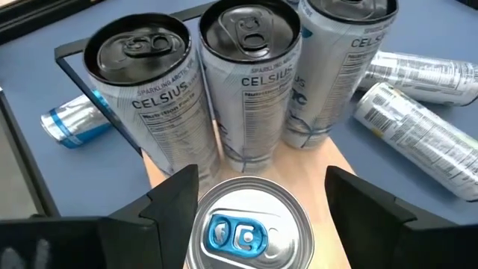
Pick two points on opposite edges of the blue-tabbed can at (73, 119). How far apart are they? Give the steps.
Physical span ≈ 5.0 cm
Edge pixels: (64, 103), (86, 142)
Span in pixels = √((86 - 64)² + (142 - 103)²) = 45 px
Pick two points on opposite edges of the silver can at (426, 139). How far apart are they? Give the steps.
Physical span ≈ 5.4 cm
Edge pixels: (411, 160), (442, 119)
Span in pixels = √((442 - 411)² + (160 - 119)²) = 51 px
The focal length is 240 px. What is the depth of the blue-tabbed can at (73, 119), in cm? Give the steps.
Depth = focal length × physical span / span in pixels = 240 × 5.0 / 45 = 26.7 cm
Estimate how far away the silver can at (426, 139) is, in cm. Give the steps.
Depth = focal length × physical span / span in pixels = 240 × 5.4 / 51 = 25.4 cm
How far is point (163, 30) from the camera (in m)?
0.116
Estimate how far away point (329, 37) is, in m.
0.131
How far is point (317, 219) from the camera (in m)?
0.206
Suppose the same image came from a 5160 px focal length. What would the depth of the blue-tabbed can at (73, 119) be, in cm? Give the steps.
Depth = focal length × physical span / span in pixels = 5160 × 5.0 / 45 = 573.3 cm
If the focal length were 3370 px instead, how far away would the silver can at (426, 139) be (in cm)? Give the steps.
Depth = focal length × physical span / span in pixels = 3370 × 5.4 / 51 = 356.8 cm
